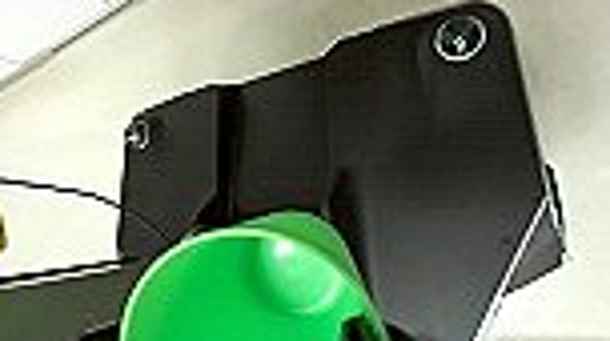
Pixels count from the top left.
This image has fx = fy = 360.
please estimate depth for the spot at (315,18)
Report lengths in centimetres. Return JSON.
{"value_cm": 83.9}
Say how much deeper the spot at (519,262) sits than the bright green bowl at pixel (246,294). Report lengths in centimetres. Return JSON.
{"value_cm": 16.9}
Straight-line distance, the bright green bowl at pixel (246,294) to the spot at (182,54) in centimetres? Return JSON.
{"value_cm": 97.6}
What's the depth to the spot at (399,114) in centimetres? Return JSON.
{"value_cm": 43.5}
How far away from the viewer does the spot at (603,310) sit in centimetres? Return JSON.
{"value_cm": 54.8}
I want to know how far the spot at (278,294) is from the camera. Report lengths in centimetres. Return JSON.
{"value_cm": 19.0}
What's the depth of the spot at (242,190) in this frame in centimetres? Return JSON.
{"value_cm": 56.9}
how far the spot at (519,262) from the spot at (603,310)
Report lengths in centimetres. Return JSON.
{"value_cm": 34.3}
